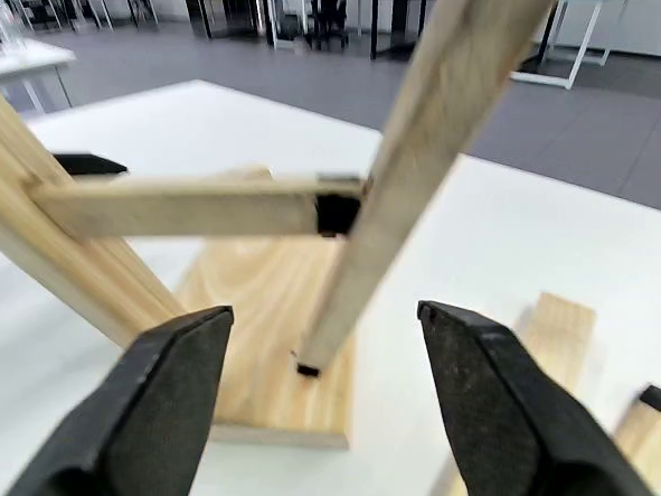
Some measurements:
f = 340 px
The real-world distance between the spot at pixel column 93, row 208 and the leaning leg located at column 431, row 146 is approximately 117 mm.
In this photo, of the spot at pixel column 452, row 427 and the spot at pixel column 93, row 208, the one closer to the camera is the spot at pixel column 452, row 427.
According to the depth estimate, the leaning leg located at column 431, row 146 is 85 mm from the camera.
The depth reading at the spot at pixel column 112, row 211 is 125 mm.
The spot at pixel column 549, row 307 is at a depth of 229 mm.
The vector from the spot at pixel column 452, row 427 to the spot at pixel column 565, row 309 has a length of 201 mm.
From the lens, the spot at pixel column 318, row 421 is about 183 mm away.
